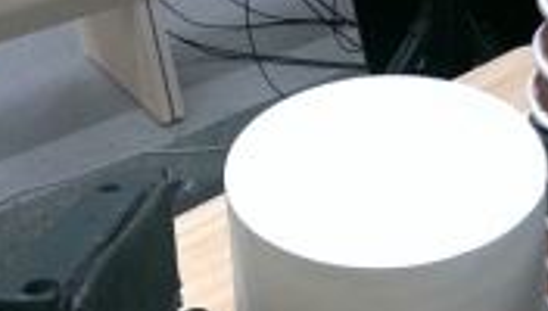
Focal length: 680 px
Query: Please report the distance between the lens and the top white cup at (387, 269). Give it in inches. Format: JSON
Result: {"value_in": 3.2}
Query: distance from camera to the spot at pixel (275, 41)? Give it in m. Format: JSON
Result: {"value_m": 1.930}
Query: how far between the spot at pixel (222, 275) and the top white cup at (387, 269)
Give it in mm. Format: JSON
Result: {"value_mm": 249}
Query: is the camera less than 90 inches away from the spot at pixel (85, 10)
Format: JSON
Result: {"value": true}
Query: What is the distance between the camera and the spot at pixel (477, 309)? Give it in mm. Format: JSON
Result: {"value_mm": 86}
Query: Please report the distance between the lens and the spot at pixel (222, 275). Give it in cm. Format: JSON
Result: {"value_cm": 32.4}
